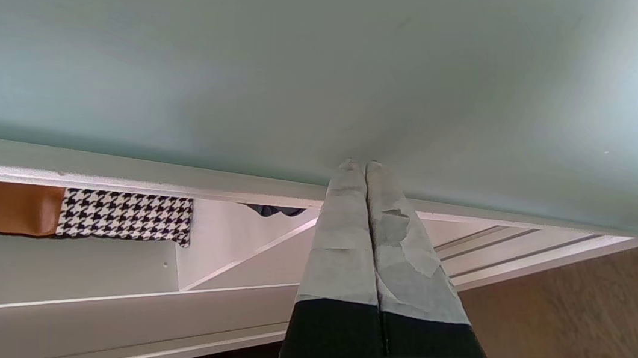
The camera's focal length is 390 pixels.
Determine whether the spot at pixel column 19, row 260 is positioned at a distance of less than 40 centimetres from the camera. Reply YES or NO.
NO.
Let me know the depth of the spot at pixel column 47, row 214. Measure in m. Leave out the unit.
0.596
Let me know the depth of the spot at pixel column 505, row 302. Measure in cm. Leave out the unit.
80.7
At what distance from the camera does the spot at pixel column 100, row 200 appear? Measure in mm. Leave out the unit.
634
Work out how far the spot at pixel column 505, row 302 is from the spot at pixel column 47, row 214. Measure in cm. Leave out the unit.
86.8
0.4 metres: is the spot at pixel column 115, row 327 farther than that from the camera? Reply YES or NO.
YES.
